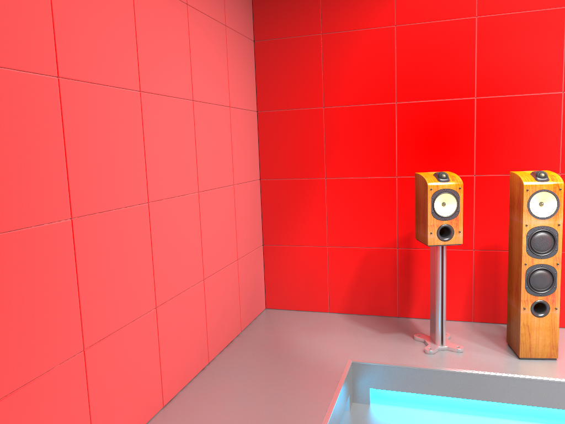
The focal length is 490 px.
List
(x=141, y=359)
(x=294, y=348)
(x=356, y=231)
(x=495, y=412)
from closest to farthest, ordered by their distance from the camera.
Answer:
(x=141, y=359), (x=495, y=412), (x=294, y=348), (x=356, y=231)

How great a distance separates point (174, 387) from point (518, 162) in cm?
247

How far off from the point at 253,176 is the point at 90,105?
1749mm

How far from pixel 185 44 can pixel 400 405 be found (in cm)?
231

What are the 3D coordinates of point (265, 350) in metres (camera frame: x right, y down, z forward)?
(-0.11, 0.85, 3.00)

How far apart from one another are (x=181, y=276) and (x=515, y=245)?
186 centimetres

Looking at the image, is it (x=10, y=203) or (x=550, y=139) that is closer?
(x=10, y=203)

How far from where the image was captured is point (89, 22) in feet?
6.12

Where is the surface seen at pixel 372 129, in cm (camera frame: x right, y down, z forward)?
(62, -57, 337)

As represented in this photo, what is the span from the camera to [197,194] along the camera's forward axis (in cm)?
271

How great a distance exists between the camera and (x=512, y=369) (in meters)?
2.63

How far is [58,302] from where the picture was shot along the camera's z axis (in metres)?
1.71

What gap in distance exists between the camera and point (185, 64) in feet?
8.45

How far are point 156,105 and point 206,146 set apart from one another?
0.54 m

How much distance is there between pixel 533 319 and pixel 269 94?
224cm

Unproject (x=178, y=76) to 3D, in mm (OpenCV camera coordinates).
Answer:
(-533, -694, 2506)

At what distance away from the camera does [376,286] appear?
3.51 m

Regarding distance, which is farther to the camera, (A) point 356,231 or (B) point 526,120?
(A) point 356,231

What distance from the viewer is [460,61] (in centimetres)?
314

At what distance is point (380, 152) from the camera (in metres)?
3.37

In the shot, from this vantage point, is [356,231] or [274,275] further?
[274,275]

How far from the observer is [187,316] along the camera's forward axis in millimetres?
2606

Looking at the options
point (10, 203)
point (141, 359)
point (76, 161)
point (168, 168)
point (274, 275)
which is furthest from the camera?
point (274, 275)
